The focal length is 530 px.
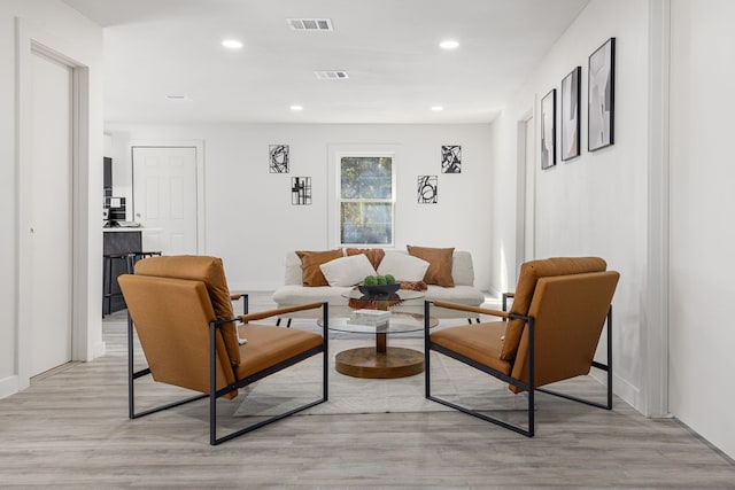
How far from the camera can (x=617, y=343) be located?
3.26 metres

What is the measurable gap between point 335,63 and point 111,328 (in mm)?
3422

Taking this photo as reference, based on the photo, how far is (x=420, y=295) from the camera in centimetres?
411

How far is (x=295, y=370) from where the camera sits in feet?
12.3

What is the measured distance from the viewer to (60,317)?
12.7 ft

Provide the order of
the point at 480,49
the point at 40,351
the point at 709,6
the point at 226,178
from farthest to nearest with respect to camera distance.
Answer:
the point at 226,178
the point at 480,49
the point at 40,351
the point at 709,6

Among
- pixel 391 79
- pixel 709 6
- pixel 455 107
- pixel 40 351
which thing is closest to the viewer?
pixel 709 6

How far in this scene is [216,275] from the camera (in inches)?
95.1

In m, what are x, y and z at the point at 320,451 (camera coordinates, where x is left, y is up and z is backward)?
(0.21, -0.93, -2.38)

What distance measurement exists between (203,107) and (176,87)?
993 mm

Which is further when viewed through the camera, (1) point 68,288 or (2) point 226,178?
(2) point 226,178

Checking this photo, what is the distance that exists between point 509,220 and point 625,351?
144 inches

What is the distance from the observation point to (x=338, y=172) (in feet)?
27.5

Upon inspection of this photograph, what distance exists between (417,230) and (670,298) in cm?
563

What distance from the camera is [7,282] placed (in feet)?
10.6

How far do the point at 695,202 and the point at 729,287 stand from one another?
47 centimetres

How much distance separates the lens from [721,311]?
7.71 feet

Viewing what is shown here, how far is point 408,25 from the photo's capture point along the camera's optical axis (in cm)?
423

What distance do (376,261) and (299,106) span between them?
2741 millimetres

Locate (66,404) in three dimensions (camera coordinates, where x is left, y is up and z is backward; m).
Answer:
(1.73, -0.91, -3.04)

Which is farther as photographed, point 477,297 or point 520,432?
point 477,297

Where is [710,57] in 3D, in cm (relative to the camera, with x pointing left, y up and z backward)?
(-157, 85, -242)

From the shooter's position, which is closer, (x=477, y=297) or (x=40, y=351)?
(x=40, y=351)
